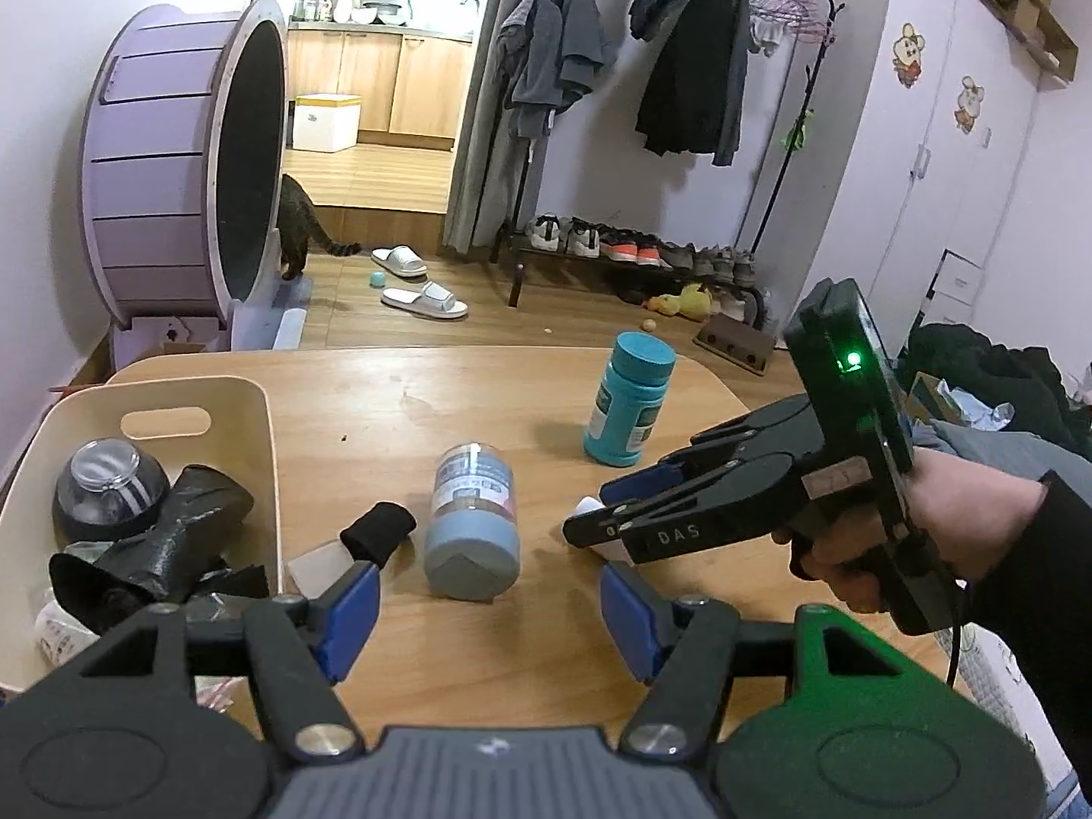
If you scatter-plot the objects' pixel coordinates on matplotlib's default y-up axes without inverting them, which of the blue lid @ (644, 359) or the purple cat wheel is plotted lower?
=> The purple cat wheel.
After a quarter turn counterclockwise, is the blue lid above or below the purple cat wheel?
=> Above.
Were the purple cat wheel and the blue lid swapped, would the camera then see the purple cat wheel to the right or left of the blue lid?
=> Right.
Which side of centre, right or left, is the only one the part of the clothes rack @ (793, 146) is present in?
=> Right.
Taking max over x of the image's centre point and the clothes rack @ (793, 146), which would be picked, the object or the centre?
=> The object.
